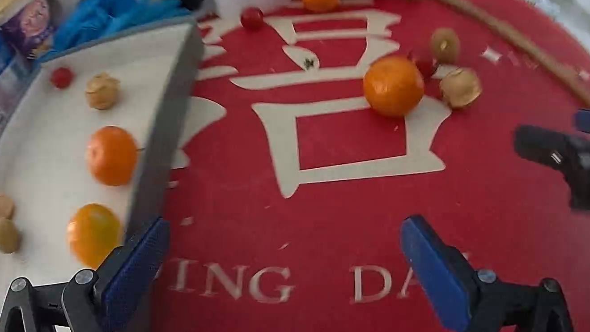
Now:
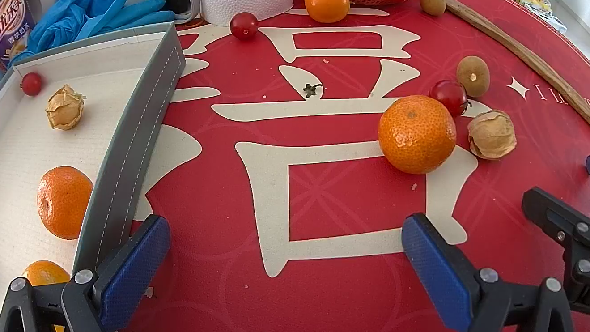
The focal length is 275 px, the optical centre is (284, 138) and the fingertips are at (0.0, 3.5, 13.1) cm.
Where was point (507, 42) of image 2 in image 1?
[482, 19]
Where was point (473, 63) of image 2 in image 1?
[444, 33]
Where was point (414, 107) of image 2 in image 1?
[387, 64]
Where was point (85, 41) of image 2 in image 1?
[113, 36]
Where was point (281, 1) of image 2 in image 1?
out of view
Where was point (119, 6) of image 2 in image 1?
[140, 6]
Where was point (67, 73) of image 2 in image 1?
[96, 65]
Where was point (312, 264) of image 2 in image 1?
[319, 186]
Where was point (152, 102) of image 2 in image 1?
[183, 78]
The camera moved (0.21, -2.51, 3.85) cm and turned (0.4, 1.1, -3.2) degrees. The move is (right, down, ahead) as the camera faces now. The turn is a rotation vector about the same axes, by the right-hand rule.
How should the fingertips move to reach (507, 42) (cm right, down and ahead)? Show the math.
Same point in image 1: (482, 19)
Lens distortion: too large to triangulate
Estimated depth ≈ 19.7 cm
Right of the camera ≈ 22.5 cm
Down from the camera ≈ -9.7 cm
From the fingertips = (right, down, depth) - fingertips = (22.5, -9.7, 19.7) - (0.0, 3.5, 13.1) = (22.5, -13.2, 6.6) cm
If I closed now, would that point be between the fingertips? no
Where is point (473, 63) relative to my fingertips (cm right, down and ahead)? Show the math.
Same point in image 1: (444, 33)
Lens distortion: too large to triangulate
Estimated depth ≈ 14.6 cm
Right of the camera ≈ 12.5 cm
Down from the camera ≈ -5.0 cm
From the fingertips = (right, down, depth) - fingertips = (12.5, -5.0, 14.6) - (0.0, 3.5, 13.1) = (12.5, -8.5, 1.5) cm
If I closed now, would that point be between the fingertips? no
